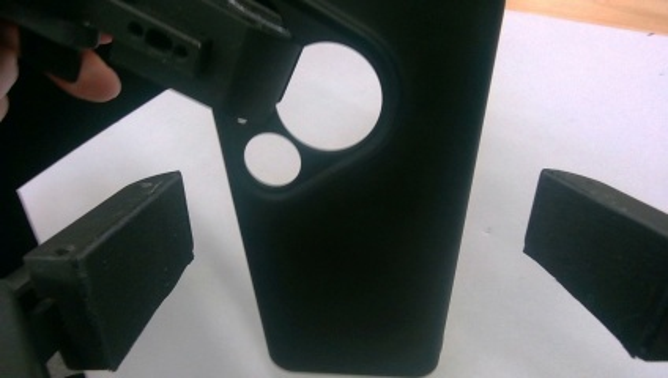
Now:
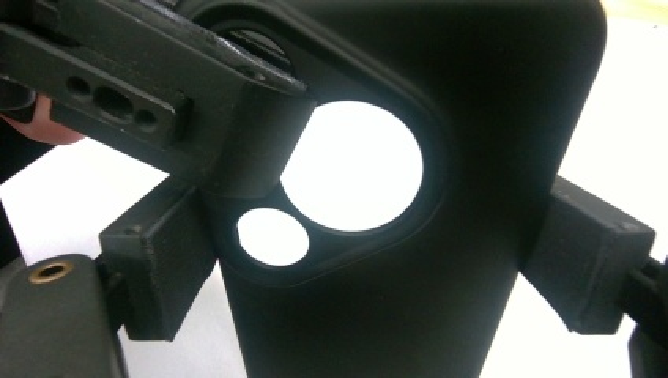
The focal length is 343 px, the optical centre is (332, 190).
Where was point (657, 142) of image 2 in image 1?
[647, 146]
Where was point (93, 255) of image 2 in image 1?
hidden
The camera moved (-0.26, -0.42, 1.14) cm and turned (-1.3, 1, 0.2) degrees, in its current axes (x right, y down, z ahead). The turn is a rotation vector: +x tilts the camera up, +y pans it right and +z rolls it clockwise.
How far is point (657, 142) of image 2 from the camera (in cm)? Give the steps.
In image 1: (647, 146)
Lens distortion: small
With the camera's turn undone = (647, 146) rotated by (1.3, -1, -0.2) degrees = (637, 138)
Parallax in x = 637 - 657 = -20 px
Pixels from centre = 637 - 332 = 305 px
Depth = (focal length * move right - pixels from centre * move ahead) / parallax = (343 * (-0.26) - 305 * 1.14) / (-20) = (-89.18 - 347.7) / (-20) = -436.88 / (-20) = 21.8 cm
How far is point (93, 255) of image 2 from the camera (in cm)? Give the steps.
In image 1: hidden, so can't triangulate
Estimated depth: about 27.6 cm
